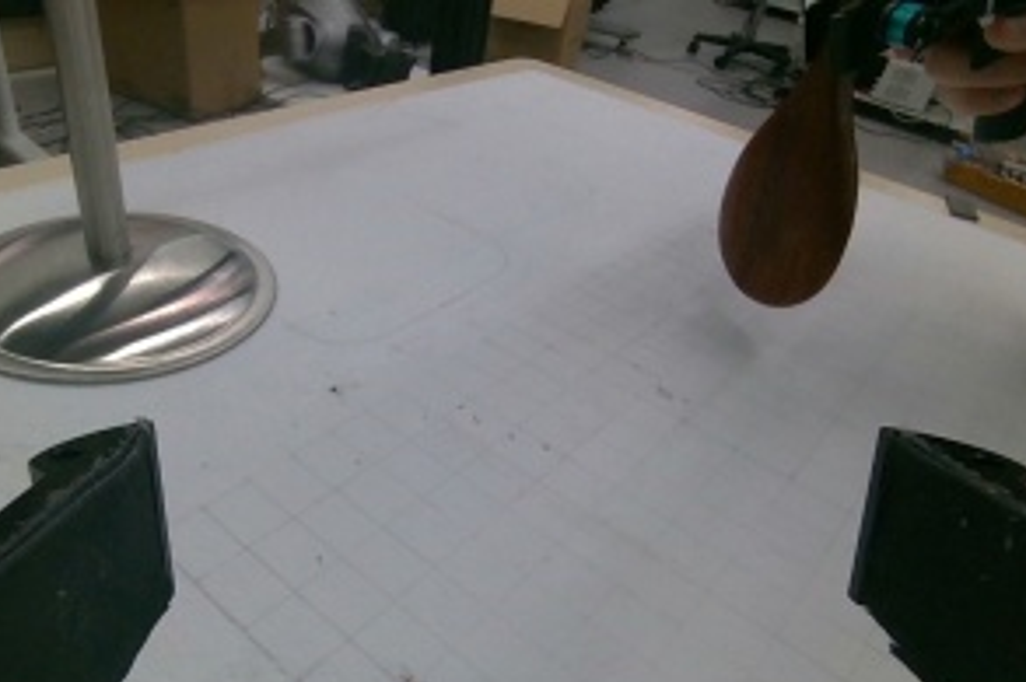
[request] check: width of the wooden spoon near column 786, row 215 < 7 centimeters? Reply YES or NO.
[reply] YES.
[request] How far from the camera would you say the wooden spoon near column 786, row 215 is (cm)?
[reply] 33.8
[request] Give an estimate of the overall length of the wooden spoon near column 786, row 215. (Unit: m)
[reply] 0.102
